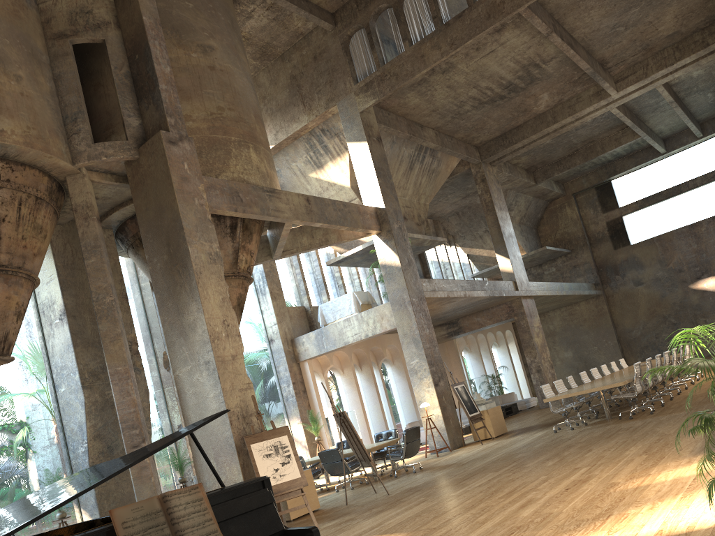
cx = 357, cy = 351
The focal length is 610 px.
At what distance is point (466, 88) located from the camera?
17.0 metres

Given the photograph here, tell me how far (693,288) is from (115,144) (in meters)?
24.5

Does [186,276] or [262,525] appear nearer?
[262,525]

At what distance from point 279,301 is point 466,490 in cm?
1084

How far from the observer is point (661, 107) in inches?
879

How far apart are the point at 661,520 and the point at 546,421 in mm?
11140

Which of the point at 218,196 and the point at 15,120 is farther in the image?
the point at 218,196

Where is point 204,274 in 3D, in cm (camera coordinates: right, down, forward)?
(-236, -118, 949)

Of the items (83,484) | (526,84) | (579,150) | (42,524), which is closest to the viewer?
(83,484)

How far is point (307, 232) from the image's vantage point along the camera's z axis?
50.6 ft

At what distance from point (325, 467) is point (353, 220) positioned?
5885mm

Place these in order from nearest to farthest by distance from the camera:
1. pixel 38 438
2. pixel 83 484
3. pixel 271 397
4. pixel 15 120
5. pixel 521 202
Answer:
pixel 83 484, pixel 15 120, pixel 521 202, pixel 38 438, pixel 271 397

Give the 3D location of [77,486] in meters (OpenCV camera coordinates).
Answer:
(-1.11, 0.54, 2.44)

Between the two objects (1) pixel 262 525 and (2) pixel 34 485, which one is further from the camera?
(2) pixel 34 485

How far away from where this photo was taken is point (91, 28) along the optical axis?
32.9ft

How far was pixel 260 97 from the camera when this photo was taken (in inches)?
695

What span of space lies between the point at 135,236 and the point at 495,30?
9612 millimetres

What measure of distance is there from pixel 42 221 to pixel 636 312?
25.0 meters

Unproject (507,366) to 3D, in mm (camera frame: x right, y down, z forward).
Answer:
(7087, 712, 28901)

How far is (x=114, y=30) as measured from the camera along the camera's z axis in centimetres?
1021

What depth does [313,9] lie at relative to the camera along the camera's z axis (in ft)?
49.9

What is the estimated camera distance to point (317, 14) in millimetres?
15289

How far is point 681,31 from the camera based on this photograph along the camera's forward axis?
16.9 metres
